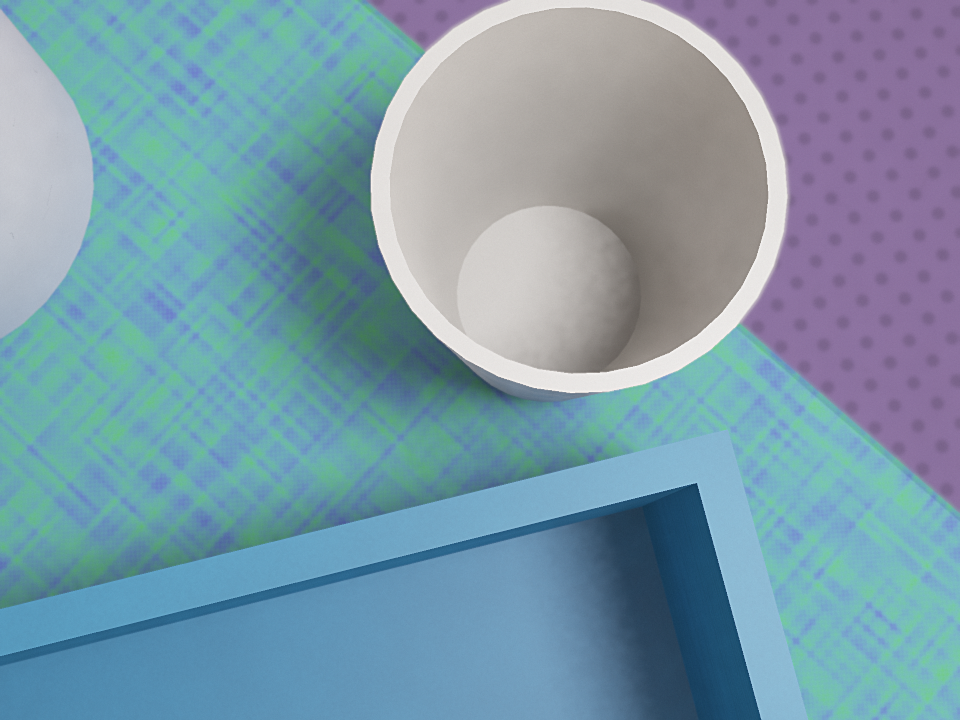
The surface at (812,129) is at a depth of 109.9 cm.
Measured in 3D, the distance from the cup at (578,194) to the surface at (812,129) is 85.5 cm.
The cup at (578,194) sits 29.4 cm from the camera.
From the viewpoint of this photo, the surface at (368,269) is 30.4 cm away.
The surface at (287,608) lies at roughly 28.9 cm from the camera.
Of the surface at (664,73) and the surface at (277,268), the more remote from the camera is the surface at (277,268).
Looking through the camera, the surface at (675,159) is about 25.4 cm away.
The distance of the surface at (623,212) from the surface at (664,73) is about 5.9 cm.
